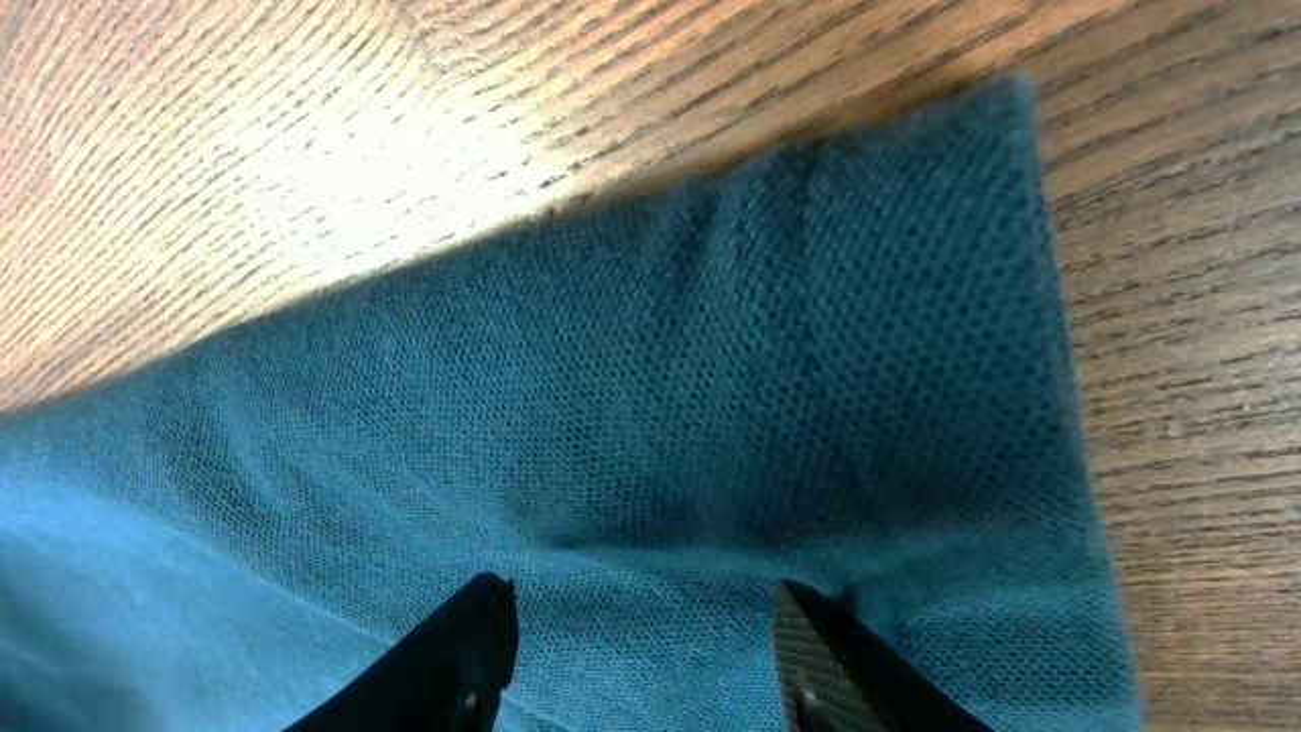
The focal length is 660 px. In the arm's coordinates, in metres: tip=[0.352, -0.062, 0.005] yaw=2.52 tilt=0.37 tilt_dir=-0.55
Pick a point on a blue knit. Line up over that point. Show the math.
Blue knit: pixel (712, 393)
Going straight down, the gripper lands at: (665, 563)
Error right in the image ≈ 0.007 m
Error up in the image ≈ 0.032 m
Image right, in the arm's axes = (cos(yaw), sin(yaw)) = (cos(2.52), sin(2.52)) = (-0.813, 0.582)
Image up, in the arm's axes = (-sin(yaw), cos(yaw)) = (-0.582, -0.813)
Move = error right * image right + error up * image up = 0.007 * (-0.813, 0.582) + 0.032 * (-0.582, -0.813) = (-0.024, -0.022) m
Target = tip + move = (0.352, -0.062) + (-0.024, -0.022) = (0.328, -0.084) m
Distance to move = sqrt((-0.024)^2 + (-0.022)^2) = 0.033 m
Lined up before the move (within 0.02 m)? 0.033 >= 0.02, so no
